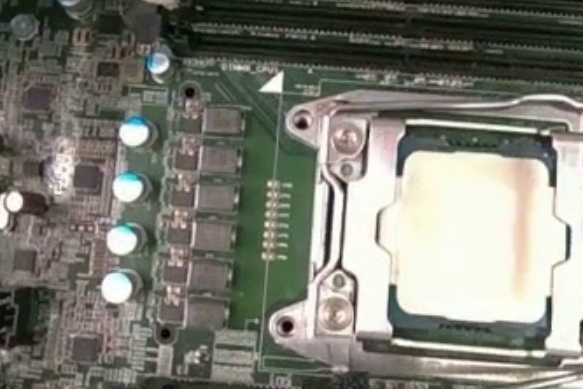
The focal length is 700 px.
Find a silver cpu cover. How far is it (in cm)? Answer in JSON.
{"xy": [468, 260], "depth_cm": 17.9}
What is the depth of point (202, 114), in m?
0.193
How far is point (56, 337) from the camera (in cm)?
18.6
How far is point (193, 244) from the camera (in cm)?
18.5
